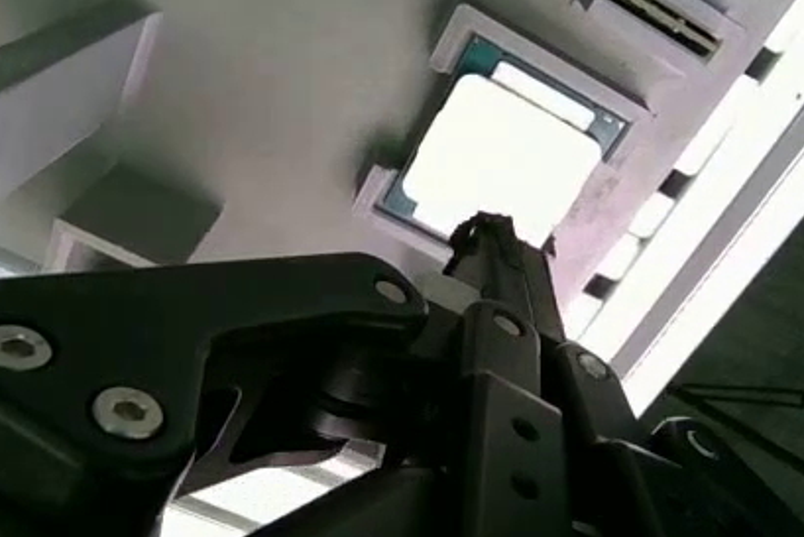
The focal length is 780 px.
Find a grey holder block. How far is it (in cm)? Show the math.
Pixel: (128, 223)
Endpoints: (57, 219), (217, 219)
Apparent span = 217 - 57 = 160 px
Physical span ≈ 4.5 cm
Depth = focal length × physical span / apparent span = 780 × 4.5 / 160 = 21.9 cm
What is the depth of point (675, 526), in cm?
9.0
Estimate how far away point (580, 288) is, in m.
0.244
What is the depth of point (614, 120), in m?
0.202
